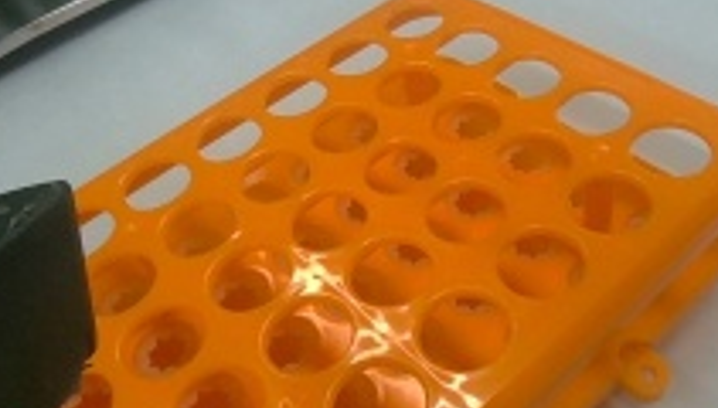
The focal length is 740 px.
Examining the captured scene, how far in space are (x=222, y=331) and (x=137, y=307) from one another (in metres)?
0.022

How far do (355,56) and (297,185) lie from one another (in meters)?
0.079

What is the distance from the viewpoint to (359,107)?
0.652 ft

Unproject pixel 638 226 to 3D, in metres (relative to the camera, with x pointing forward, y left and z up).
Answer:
(0.155, -0.060, -0.005)

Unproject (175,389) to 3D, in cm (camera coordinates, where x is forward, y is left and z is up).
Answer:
(14.9, 3.6, -3.7)

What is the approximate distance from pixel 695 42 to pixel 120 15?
0.831ft

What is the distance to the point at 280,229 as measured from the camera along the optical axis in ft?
0.570

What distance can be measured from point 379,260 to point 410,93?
0.211ft

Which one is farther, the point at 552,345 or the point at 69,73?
the point at 69,73

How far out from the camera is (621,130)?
0.573 feet

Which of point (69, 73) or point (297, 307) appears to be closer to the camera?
point (297, 307)

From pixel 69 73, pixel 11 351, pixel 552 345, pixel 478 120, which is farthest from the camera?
pixel 69 73

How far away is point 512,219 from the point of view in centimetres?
16.2

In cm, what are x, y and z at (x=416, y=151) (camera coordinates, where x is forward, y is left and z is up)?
(18.6, -1.5, 1.3)

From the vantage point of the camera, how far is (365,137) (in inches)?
7.90

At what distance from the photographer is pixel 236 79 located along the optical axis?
0.303m

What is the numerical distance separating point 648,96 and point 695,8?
0.125 m

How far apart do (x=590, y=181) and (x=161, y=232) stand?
0.102 m

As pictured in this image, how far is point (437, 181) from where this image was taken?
174 millimetres

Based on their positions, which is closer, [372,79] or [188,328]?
[188,328]

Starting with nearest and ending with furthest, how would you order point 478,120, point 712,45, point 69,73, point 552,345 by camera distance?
point 552,345 → point 478,120 → point 712,45 → point 69,73

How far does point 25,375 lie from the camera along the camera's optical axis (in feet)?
0.253

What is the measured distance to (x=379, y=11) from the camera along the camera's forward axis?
0.229 m
